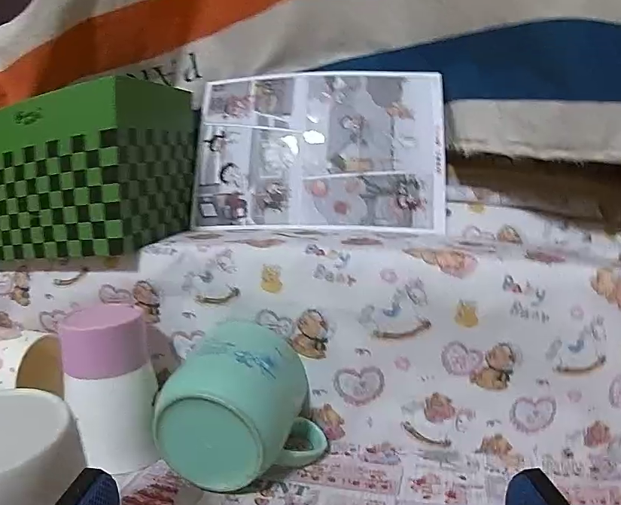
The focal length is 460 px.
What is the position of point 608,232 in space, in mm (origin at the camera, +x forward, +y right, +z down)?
(362, 271, -30)

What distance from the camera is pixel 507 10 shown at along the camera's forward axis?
310 mm

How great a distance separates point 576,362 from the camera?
280 mm

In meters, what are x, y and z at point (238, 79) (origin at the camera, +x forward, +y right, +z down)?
(0.444, -0.071, -0.177)

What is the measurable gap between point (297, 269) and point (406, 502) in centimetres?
16.9

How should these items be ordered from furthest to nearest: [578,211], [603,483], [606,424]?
1. [578,211]
2. [606,424]
3. [603,483]

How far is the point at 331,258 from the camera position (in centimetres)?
30.9

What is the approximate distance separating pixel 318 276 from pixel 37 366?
9.26 inches

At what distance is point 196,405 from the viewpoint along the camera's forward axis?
0.249 metres

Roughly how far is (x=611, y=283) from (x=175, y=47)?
447 mm

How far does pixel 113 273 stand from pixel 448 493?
0.293m

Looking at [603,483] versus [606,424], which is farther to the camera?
[606,424]

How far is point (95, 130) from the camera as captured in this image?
11.89 inches

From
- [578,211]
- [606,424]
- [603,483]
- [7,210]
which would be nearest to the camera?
[603,483]

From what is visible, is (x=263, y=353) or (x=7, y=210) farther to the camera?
(x=7, y=210)

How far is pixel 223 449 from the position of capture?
0.252m

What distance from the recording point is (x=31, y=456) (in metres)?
0.120

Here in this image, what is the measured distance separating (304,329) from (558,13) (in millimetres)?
308

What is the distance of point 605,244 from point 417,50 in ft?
0.810

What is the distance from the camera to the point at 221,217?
0.419m

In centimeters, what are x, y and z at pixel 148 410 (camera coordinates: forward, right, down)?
(29.5, -11.4, 10.6)

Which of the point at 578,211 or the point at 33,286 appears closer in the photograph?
the point at 33,286

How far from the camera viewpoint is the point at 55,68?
39.2 cm
